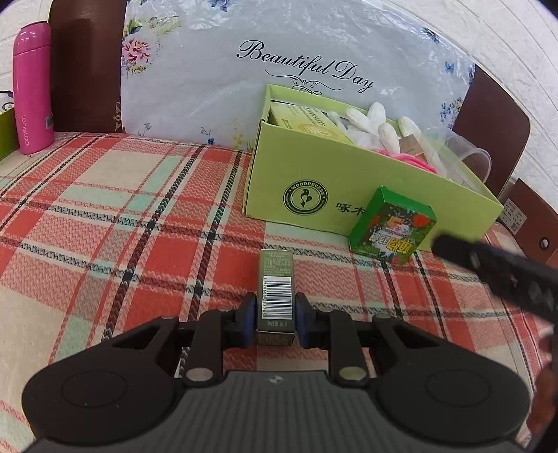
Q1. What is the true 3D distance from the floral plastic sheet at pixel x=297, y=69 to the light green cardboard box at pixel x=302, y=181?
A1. Approx. 17.3cm

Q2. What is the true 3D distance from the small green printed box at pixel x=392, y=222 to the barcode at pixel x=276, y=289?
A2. Approx. 11.9cm

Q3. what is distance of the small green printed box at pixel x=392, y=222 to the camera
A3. Approx. 19.8cm

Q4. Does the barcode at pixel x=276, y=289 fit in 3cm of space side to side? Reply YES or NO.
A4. YES

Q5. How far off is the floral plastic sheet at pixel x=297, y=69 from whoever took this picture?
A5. Approx. 26.5cm

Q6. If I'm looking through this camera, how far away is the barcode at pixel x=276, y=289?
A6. Approx. 14.0cm

